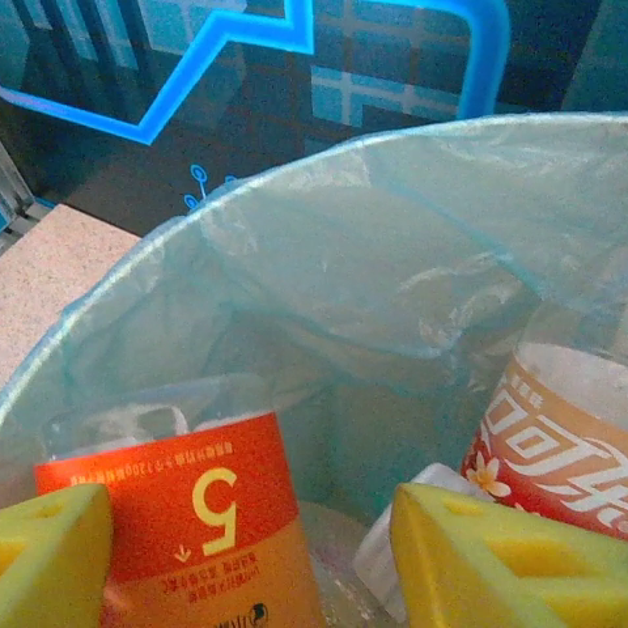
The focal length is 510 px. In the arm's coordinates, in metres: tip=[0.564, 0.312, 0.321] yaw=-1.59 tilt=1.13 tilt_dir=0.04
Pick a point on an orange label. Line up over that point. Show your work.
Orange label: at (211, 555)
Going straight down, the gripper lands at: (255, 519)
Gap right in the picture ≈ -0.009 m
Gap up in the picture ≈ -0.007 m
Picture right, in the arm's axes = (cos(yaw), sin(yaw)) = (cos(-1.59), sin(-1.59)) = (-0.019, -1.000)
Picture up, in the arm's axes = (-sin(yaw), cos(yaw)) = (1.000, -0.019)
Move = gap right · picture right + gap up · picture up = -0.009 · (-0.019, -1.000) + (-0.007) · (1.000, -0.019) = (-0.007, 0.009) m
Goal = tip + move = (0.564, 0.312) + (-0.007, 0.009) = (0.557, 0.321) m
Distance to move = √((-0.007)² + 0.009²) = 0.011 m
Lined up before moving (within 0.02 m)? 0.011 < 0.02, so yes
